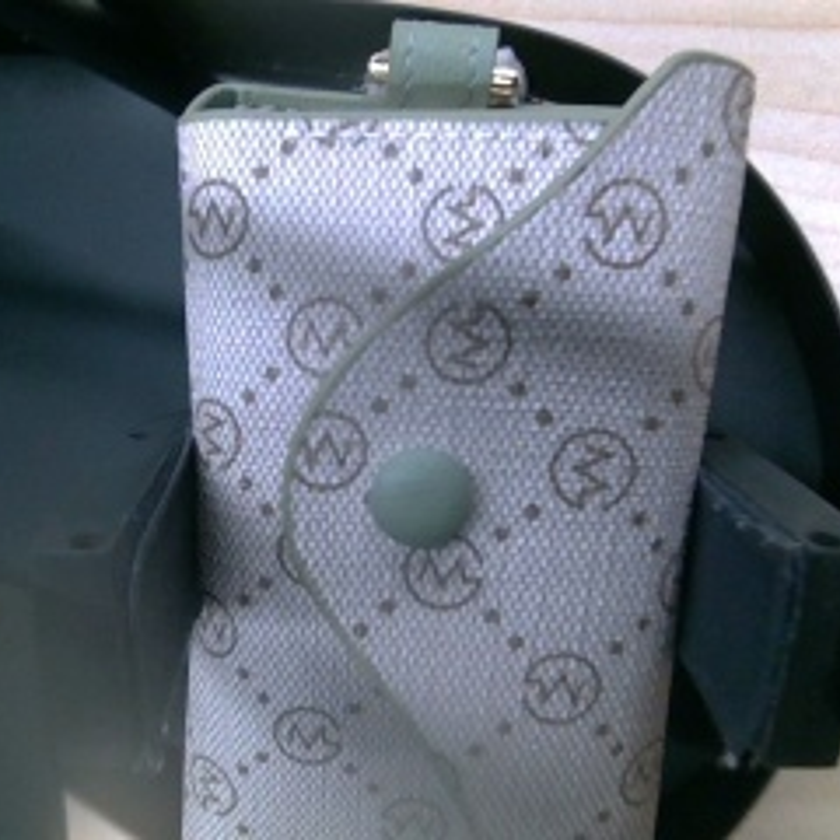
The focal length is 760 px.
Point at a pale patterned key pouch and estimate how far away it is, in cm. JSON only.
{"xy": [460, 253], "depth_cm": 7.0}
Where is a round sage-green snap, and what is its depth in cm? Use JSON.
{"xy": [418, 498], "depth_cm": 7.4}
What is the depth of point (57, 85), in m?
0.189
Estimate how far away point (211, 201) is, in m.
0.073
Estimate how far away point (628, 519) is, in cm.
7.4
